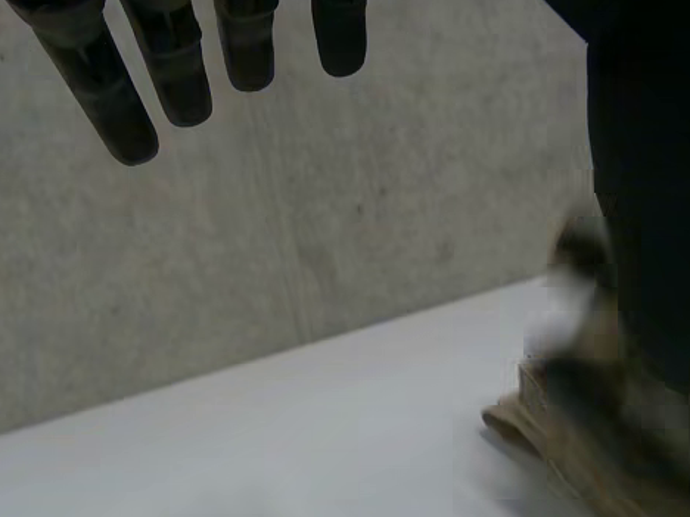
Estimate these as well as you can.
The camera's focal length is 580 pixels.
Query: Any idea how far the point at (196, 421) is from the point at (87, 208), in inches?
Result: around 10.2 inches
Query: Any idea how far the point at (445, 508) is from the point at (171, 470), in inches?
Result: around 9.4 inches
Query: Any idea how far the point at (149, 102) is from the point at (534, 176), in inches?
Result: around 20.5 inches
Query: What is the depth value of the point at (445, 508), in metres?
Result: around 0.375 metres
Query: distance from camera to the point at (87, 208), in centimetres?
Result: around 62.9 centimetres
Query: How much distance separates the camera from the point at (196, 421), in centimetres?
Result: around 56.5 centimetres
